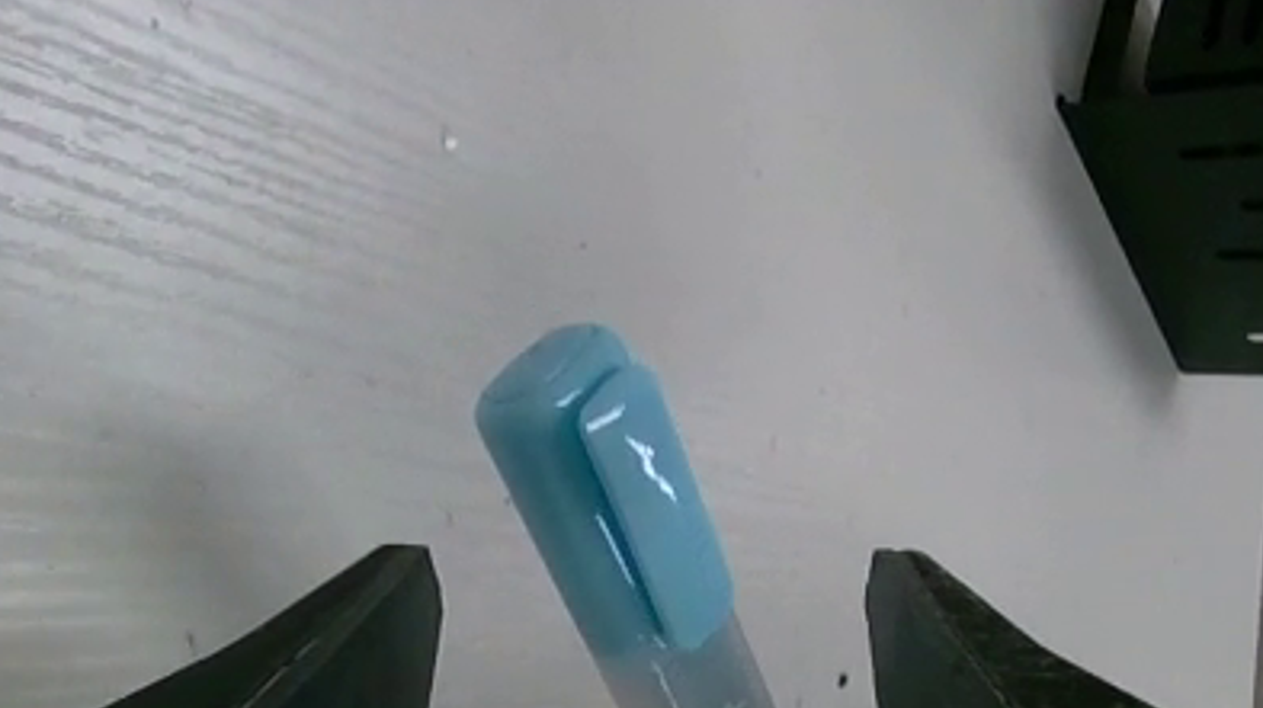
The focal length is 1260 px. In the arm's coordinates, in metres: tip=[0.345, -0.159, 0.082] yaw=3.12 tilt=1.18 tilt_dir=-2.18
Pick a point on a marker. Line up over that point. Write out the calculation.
Marker: pixel (642, 578)
Going straight down, the gripper lands at: (544, 561)
Error right in the picture ≈ 0.011 m
Error up in the picture ≈ -0.003 m
Picture right, in the arm's axes = (cos(yaw), sin(yaw)) = (cos(3.12), sin(3.12)) = (-1.000, 0.022)
Picture up, in the arm's axes = (-sin(yaw), cos(yaw)) = (-0.022, -1.000)
Move = error right * picture right + error up * picture up = 0.011 * (-1.000, 0.022) + (-0.003) * (-0.022, -1.000) = (-0.011, 0.003) m
Goal = tip + move = (0.345, -0.159) + (-0.011, 0.003) = (0.334, -0.156) m
Distance to move = sqrt((-0.011)^2 + 0.003^2) = 0.011 m
Lined up before moving (within 0.02 m)? 0.011 < 0.02, so yes
